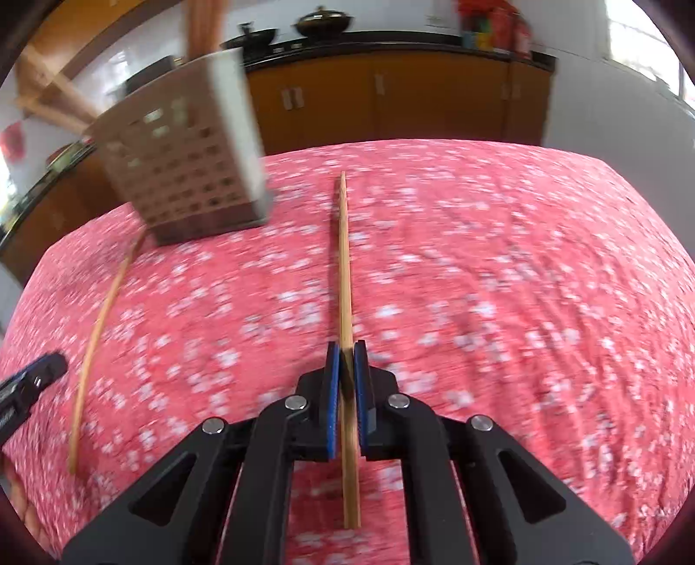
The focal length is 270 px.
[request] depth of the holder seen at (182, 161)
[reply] Roughly 0.152 meters.
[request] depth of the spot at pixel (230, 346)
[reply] Roughly 0.138 meters.
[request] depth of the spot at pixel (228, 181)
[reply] Roughly 0.174 meters.
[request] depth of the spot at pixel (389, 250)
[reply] Roughly 0.174 meters.
